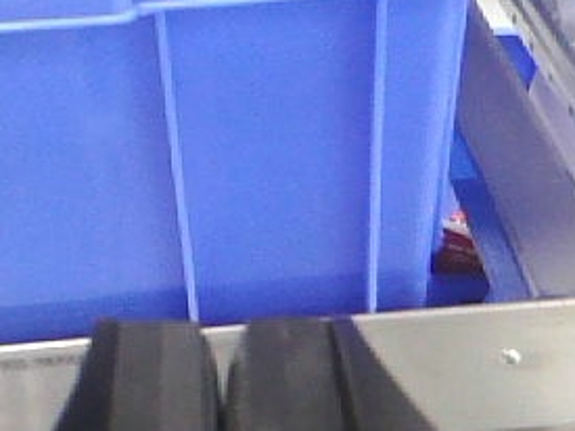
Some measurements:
> How far back from the lens is the big blue crate at [32, 61]?
309 mm
> The spot at pixel [417, 134] and the spot at pixel [329, 354]: which of them is farther from the lens?
The spot at pixel [417, 134]
> How far back from the lens is the spot at pixel [339, 329]?
113 mm
> Please tell me the depth of the spot at pixel [375, 262] as seen from the camera.
379 mm
> Between the big blue crate at [32, 61] and the spot at pixel [375, 262], what's the distance?
144 mm
